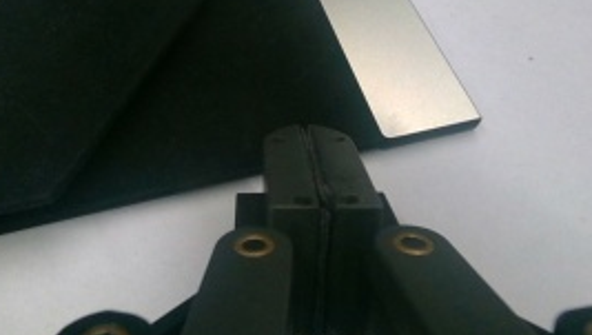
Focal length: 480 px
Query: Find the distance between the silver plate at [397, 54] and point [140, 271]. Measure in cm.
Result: Roughly 9.7 cm in a straight line.
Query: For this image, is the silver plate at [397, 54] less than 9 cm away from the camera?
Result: no
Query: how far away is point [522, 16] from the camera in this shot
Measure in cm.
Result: Roughly 16.0 cm from the viewpoint.
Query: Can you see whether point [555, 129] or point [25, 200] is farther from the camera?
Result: Looks like point [555, 129].
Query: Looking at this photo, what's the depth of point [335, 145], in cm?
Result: Its depth is about 9.2 cm.
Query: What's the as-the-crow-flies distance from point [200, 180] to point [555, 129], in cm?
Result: My estimate is 10.0 cm.
